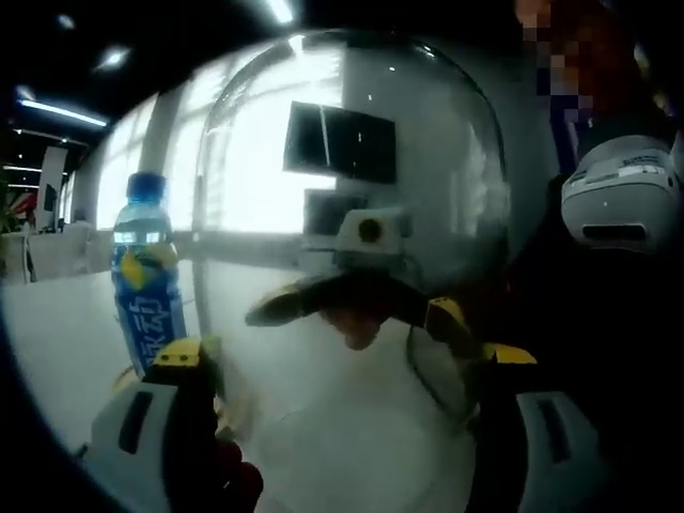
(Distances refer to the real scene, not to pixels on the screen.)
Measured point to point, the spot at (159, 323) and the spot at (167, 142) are 2.52 meters apart.
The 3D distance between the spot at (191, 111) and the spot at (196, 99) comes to 0.15 meters.
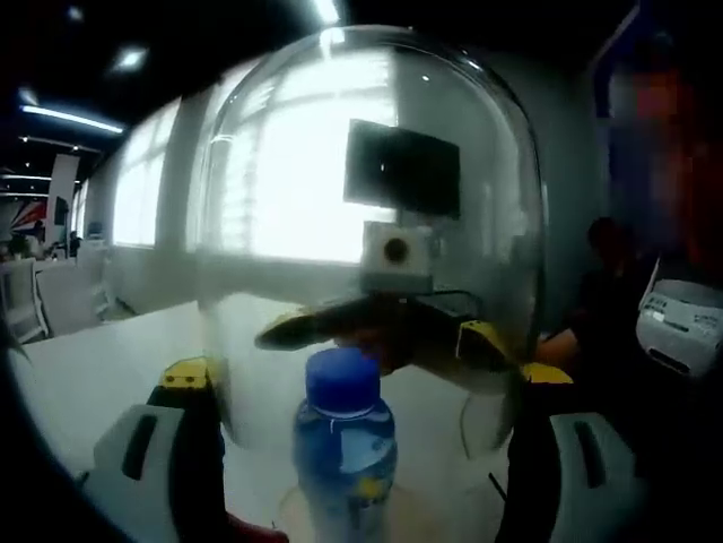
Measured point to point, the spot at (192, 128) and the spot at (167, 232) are 1.07 meters apart.
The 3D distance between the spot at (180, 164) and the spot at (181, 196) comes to 0.37 meters.
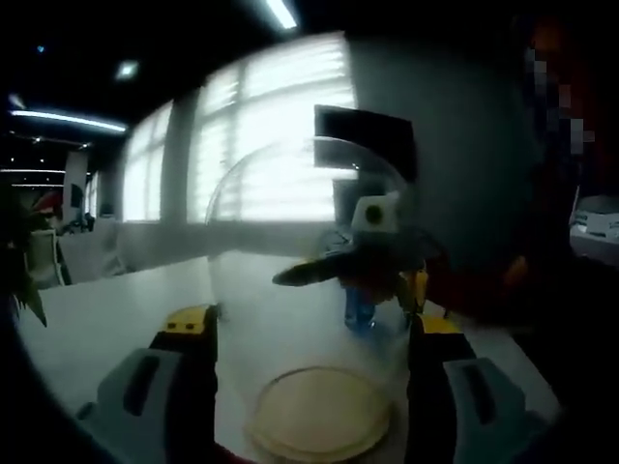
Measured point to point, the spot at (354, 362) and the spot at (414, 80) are 1.78 meters apart.
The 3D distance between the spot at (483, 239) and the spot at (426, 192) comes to 0.55 meters.
